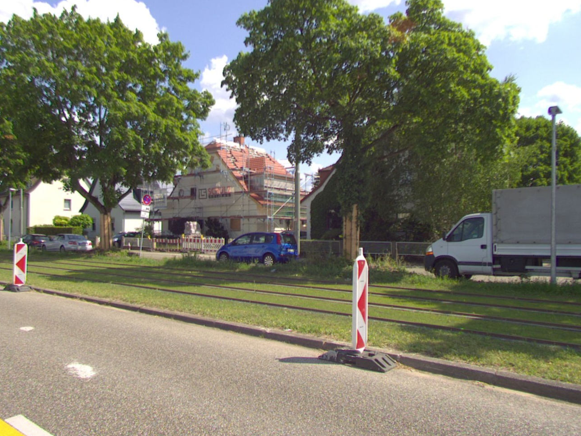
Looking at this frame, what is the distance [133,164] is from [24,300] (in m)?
20.8

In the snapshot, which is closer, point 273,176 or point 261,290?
point 261,290

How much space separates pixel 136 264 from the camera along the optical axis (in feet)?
68.8

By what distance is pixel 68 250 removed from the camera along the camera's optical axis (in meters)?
28.8

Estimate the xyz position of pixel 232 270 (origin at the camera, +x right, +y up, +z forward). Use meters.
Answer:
(-2.30, -2.00, 17.54)

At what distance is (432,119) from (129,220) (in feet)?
135

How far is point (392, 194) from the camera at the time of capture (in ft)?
80.5

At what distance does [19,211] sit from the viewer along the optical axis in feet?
163

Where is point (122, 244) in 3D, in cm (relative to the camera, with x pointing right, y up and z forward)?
(-1492, -226, 3845)

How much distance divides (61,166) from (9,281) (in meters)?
14.3

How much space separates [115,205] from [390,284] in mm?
18595

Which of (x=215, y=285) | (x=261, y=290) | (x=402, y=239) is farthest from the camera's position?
(x=402, y=239)

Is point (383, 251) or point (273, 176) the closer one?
point (383, 251)

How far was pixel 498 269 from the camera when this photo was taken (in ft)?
46.6

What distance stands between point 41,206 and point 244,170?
3721 cm

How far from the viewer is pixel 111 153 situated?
23.5 metres

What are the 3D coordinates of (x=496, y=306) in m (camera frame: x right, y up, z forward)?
(4.15, -1.76, 9.59)

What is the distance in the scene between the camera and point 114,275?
15153mm

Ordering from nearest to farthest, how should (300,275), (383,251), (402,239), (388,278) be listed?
(388,278) < (300,275) < (383,251) < (402,239)

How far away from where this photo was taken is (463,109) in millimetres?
13969

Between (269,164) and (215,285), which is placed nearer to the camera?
(215,285)

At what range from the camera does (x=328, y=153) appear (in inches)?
864

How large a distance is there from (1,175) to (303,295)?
34.2 meters
